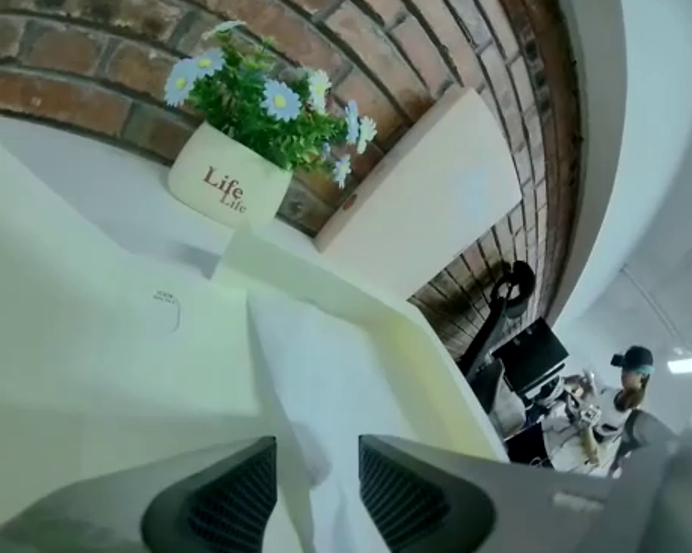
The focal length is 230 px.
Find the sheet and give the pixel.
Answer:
(324, 369)

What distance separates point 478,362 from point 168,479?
30.29 inches

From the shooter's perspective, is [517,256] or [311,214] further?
[517,256]

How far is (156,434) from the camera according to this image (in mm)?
56

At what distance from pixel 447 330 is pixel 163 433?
1056 mm

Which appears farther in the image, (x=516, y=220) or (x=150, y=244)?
(x=516, y=220)

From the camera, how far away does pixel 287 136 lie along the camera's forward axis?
0.181 meters

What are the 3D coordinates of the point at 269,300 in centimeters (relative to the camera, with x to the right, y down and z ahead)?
(-5.8, 1.7, 16.6)

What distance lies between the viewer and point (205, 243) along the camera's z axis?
169 millimetres

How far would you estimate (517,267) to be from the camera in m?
0.708

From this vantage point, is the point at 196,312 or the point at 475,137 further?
the point at 475,137

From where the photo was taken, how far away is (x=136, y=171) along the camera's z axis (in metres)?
0.173

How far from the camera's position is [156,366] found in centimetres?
7.6

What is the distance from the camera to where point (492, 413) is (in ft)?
3.000

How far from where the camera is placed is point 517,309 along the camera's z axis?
688mm

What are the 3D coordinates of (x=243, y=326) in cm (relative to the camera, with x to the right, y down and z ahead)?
(-6.5, 3.1, 13.3)

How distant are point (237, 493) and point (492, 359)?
5.723 feet

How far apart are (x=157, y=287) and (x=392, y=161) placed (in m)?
0.306
